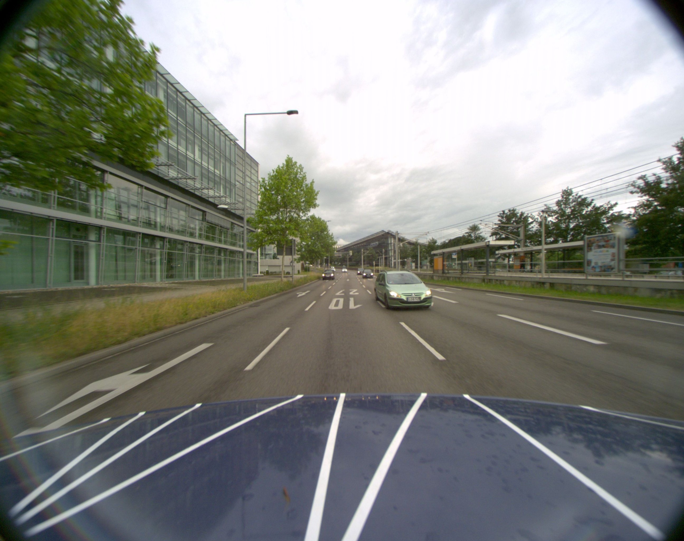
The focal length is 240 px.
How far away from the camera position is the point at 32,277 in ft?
42.9

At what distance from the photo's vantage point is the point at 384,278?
11999 mm

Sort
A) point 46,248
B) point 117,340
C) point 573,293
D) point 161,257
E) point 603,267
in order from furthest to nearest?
point 161,257 → point 46,248 → point 573,293 → point 603,267 → point 117,340

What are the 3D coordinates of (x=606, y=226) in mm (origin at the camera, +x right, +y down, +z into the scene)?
(35645, -6293, 32555)

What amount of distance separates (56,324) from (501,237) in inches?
2167

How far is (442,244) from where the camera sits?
73.5 meters

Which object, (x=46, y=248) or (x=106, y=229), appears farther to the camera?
(x=106, y=229)

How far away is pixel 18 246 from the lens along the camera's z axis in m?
30.4

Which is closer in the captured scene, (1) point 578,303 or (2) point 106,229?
(1) point 578,303

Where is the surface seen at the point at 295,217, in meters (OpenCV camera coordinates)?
(-4.28, -4.90, 21.30)

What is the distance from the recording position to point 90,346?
5.09 metres

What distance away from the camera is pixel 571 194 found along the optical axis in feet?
116

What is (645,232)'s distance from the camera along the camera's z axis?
987 inches

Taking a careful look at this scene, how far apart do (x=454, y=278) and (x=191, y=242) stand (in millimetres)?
26646

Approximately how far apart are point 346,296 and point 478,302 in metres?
7.56

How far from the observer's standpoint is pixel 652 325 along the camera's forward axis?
6.50 metres

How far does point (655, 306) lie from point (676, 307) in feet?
1.83

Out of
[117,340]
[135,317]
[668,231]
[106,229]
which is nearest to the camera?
[117,340]

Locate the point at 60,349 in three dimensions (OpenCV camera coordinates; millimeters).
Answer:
(-5373, 1452, 4564)

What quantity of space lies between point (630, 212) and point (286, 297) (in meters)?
40.8

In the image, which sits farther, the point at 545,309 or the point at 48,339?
the point at 545,309

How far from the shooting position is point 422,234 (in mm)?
39692

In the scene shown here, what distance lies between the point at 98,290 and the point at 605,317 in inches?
939
